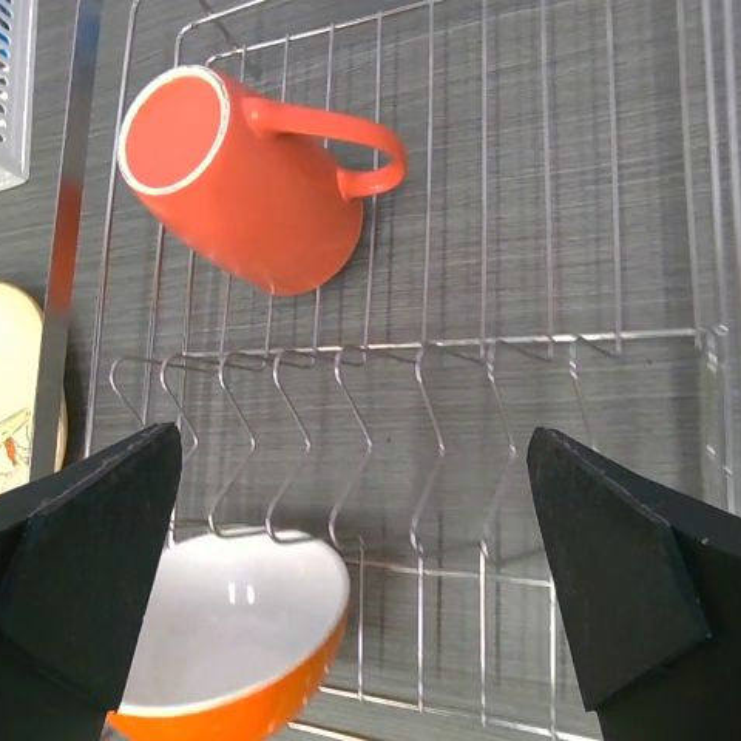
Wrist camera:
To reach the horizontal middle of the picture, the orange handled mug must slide right.
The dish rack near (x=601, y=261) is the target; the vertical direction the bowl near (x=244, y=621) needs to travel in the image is up.
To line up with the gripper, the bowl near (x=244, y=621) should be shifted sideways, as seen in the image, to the right.
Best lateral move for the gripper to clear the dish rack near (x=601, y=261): left.
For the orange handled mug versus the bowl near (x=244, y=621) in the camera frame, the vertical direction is up.
